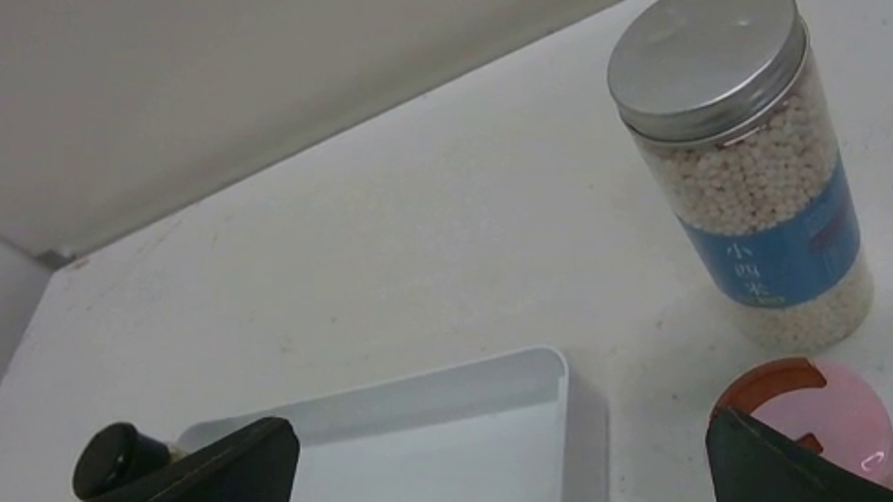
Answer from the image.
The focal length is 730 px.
1. am i left of the silver-capped jar at [711, 72]
Answer in JSON.
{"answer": true}
2. Forward gap along the gripper's axis between gripper tips and the silver-capped jar at [711, 72] in inches? Round it. Answer in JSON.
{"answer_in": 4}
